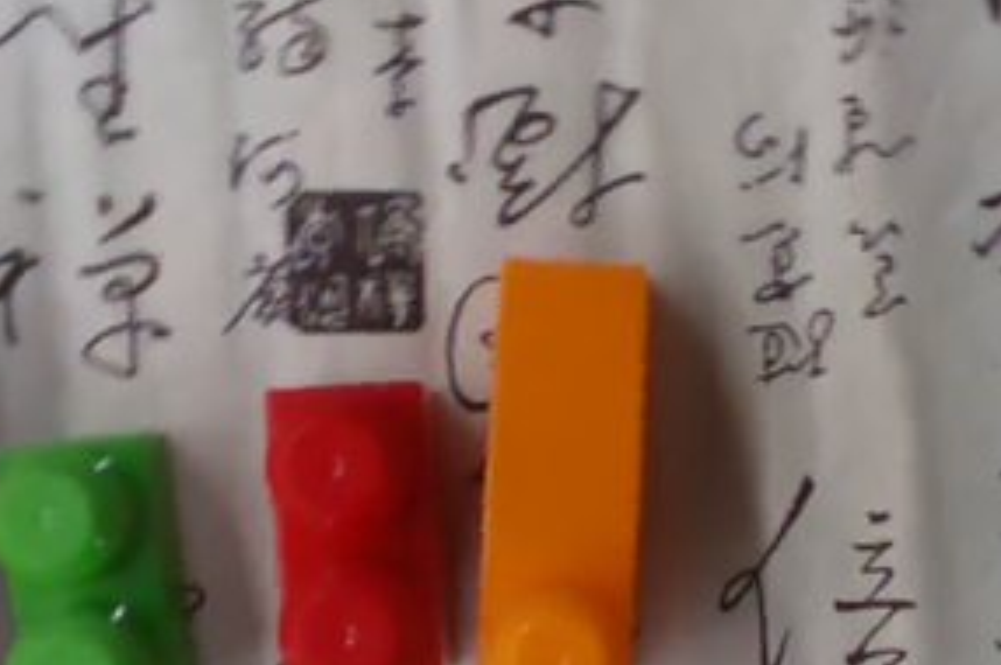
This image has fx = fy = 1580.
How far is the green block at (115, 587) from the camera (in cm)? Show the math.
True size ≈ 3.5 cm
Edge pixels: (10, 601), (184, 578)
Size in pixels = √((184 − 10)² + (601 − 578)²) = 176 px
Depth = focal length × true size ÷ size in pixels = 1580 × 3.5 ÷ 176 = 31.4 cm
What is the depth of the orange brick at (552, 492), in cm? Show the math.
True size ≈ 3.0 cm
Edge pixels: (488, 489), (639, 497)
Size in pixels = √((639 − 488)² + (497 − 489)²) = 151 px
Depth = focal length × true size ÷ size in pixels = 1580 × 3.0 ÷ 151 = 31.4 cm
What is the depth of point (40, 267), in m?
0.343
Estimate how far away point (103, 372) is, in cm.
34.5
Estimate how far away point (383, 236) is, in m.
0.346
